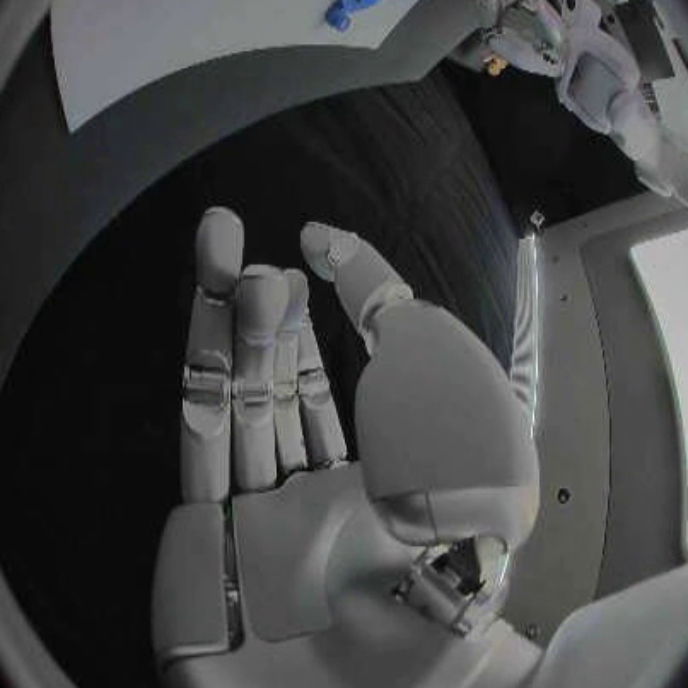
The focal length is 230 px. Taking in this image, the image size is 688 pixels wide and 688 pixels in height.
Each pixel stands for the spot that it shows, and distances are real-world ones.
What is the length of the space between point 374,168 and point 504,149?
2.38 m

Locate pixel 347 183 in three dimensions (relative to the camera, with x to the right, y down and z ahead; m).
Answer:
(0.012, -0.502, 0.814)

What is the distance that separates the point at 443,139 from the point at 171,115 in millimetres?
1908

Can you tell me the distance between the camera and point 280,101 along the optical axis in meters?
0.23

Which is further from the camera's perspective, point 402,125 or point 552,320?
point 552,320

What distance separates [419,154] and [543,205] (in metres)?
2.34

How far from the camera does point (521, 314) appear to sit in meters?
2.04

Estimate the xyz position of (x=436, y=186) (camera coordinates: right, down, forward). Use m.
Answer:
(0.572, -0.779, 1.230)

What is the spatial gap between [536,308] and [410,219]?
1.95 m

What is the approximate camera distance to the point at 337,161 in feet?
2.59

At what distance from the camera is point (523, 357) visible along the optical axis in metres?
1.82

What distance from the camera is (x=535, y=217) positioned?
2.24 m

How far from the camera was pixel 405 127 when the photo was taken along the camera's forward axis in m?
1.11

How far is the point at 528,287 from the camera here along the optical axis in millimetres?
2127

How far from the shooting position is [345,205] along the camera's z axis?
80.0cm

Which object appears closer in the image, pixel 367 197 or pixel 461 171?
pixel 367 197

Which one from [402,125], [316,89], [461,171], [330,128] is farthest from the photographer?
[461,171]

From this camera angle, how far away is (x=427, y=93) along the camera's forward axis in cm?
135.7

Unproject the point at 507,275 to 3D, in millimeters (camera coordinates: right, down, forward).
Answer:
(1705, -557, 1992)

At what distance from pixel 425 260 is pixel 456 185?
80.5 centimetres

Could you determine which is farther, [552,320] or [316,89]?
[552,320]

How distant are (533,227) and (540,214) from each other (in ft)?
0.69

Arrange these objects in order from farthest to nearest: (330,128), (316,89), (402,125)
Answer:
(402,125) → (330,128) → (316,89)
